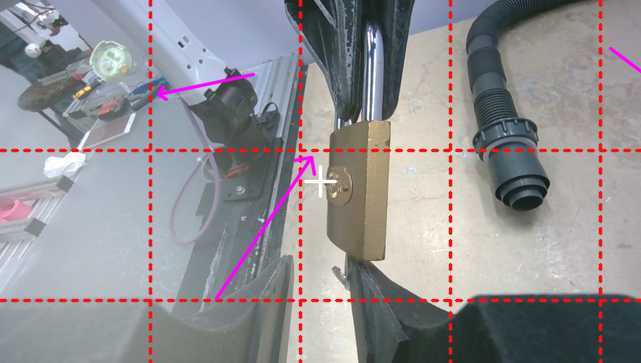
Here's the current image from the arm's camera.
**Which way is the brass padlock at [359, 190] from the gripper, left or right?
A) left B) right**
B

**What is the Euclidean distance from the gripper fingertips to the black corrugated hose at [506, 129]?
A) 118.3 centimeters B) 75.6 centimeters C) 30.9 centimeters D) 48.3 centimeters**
C

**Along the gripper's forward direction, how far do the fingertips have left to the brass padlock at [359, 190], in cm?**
0.7 centimeters.

